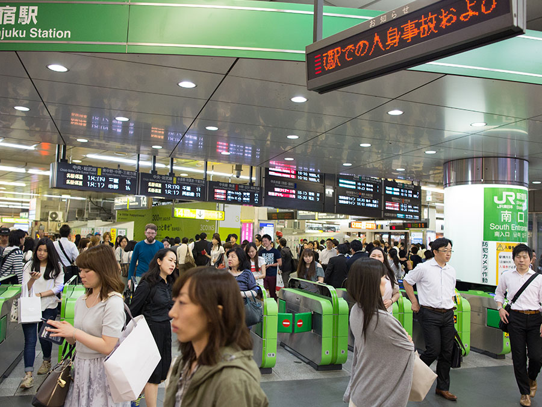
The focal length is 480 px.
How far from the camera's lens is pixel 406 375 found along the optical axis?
2.75 meters

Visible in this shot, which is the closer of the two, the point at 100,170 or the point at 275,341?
the point at 275,341

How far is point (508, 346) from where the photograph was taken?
6.84 m

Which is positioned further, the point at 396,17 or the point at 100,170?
the point at 100,170

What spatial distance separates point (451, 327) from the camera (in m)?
5.15

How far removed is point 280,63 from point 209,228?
1349 cm

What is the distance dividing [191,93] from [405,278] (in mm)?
3260

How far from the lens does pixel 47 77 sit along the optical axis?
17.0ft

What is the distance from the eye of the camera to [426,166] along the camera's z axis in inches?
389

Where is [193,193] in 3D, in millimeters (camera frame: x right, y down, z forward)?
(-1669, -206, 10297)

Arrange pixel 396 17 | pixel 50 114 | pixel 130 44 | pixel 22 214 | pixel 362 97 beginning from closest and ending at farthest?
pixel 396 17 → pixel 130 44 → pixel 362 97 → pixel 50 114 → pixel 22 214

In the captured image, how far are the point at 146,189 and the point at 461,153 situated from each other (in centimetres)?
601

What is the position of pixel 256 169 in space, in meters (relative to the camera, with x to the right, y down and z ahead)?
(-0.34, -0.79, 11.22)

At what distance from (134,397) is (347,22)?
3.64m

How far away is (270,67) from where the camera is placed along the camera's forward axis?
4.63 m

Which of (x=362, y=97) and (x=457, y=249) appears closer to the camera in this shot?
(x=362, y=97)

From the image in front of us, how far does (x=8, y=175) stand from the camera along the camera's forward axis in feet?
53.6

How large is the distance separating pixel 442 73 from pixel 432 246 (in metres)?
1.85

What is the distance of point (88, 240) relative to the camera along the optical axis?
387 inches

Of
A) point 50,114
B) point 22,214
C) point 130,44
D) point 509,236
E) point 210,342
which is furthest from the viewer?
point 22,214

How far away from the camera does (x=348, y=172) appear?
1128 centimetres

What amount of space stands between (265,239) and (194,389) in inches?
318

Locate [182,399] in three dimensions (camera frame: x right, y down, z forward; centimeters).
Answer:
(-28, 61, 151)
